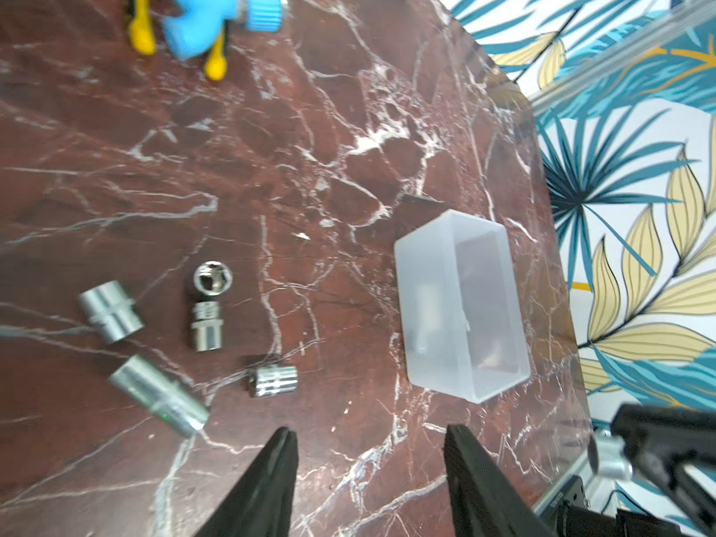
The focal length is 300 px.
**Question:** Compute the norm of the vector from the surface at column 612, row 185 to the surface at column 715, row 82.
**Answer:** 21 cm

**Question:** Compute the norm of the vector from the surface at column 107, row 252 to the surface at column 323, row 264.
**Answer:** 13 cm

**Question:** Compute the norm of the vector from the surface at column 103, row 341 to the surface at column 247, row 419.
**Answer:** 9 cm

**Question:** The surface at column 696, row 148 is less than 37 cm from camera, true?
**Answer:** no

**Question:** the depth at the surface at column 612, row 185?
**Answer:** 63 cm

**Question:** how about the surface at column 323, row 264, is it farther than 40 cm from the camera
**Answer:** no

